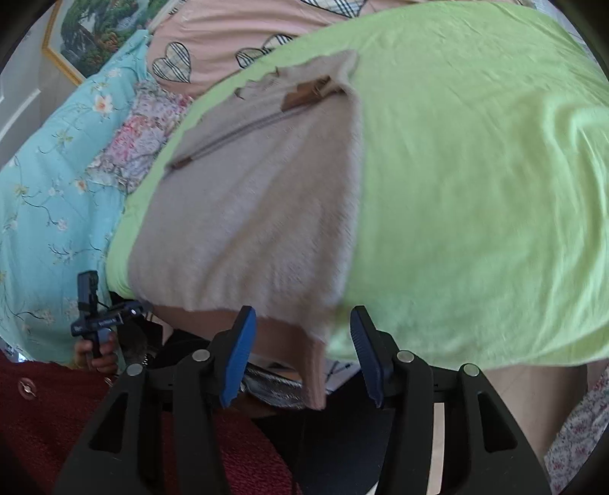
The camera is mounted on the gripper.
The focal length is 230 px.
(1) State how much farther from the camera pixel (x=420, y=88) is than pixel (x=478, y=312). Report lengths in centimeters.
Solution: From the camera, pixel (x=420, y=88) is more distant than pixel (x=478, y=312) by 9.2 cm.
(2) Camera distance of pixel (x=219, y=167) in centimeters?
Solution: The photo places pixel (x=219, y=167) at a depth of 33.2 cm.
(3) Can you tell how far pixel (x=501, y=262) is from the camera in centimeters?
Solution: Pixel (x=501, y=262) lies at roughly 8.1 cm from the camera.
(4) From where this photo was taken, how far away is pixel (x=168, y=377) in centimeters?
Solution: The estimated depth of pixel (x=168, y=377) from the camera is 6.8 cm.
(5) Give the depth of pixel (x=384, y=195) relative to the camera. Report lengths in centimeters.
Solution: The camera sees pixel (x=384, y=195) at a depth of 13.9 cm.
(6) How far is pixel (x=239, y=198) from where the picture was taken in centimeters?
Solution: The camera is separated from pixel (x=239, y=198) by 24.6 cm.
